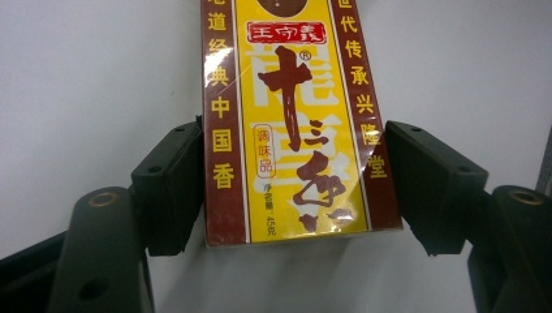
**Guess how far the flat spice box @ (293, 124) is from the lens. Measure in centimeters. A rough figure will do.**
Approx. 8 centimeters.

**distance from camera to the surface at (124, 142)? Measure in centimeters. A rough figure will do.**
Approx. 10 centimeters.

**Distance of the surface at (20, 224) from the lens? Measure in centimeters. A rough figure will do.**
Approx. 9 centimeters.

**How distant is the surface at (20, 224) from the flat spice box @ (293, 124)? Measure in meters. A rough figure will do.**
Approx. 0.09 meters.

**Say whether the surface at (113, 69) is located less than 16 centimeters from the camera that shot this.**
Yes.

